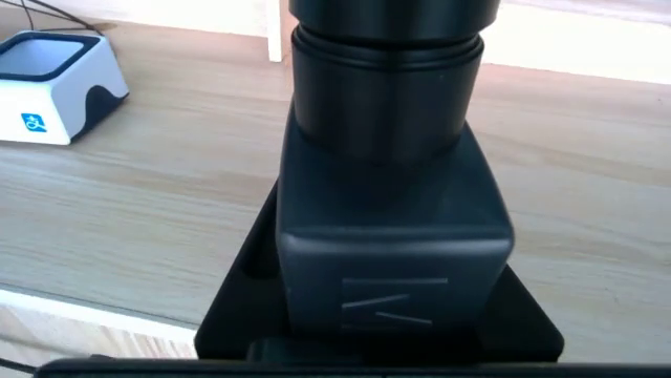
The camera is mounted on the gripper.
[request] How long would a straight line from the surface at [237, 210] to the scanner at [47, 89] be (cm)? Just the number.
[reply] 19.9
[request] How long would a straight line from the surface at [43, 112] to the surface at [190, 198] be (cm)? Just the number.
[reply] 15.6
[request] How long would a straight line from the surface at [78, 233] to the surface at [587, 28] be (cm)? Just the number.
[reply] 65.8
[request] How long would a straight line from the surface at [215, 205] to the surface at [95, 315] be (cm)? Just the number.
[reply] 12.3
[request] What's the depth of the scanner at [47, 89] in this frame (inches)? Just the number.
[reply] 11.9
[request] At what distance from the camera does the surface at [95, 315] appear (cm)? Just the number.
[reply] 22.9
